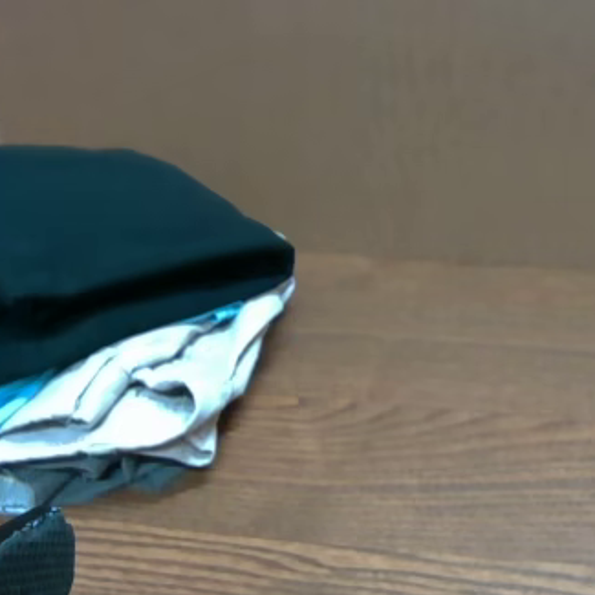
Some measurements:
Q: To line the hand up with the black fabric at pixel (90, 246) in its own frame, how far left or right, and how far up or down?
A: Move 6.0 inches to the left and 1.3 inches down.
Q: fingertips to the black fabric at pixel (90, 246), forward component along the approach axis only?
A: Close to 9.9 inches.
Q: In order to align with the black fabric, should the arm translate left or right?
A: left
